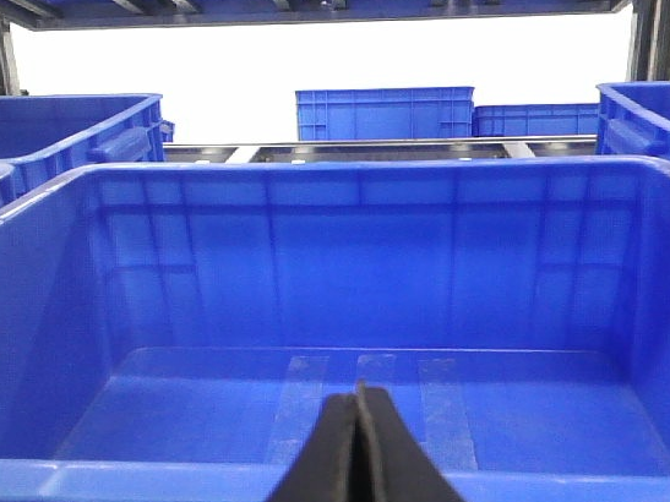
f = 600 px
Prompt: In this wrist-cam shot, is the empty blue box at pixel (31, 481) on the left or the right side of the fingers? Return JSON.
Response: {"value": "left"}

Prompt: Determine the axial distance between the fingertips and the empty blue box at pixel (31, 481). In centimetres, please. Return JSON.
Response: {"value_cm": 4}

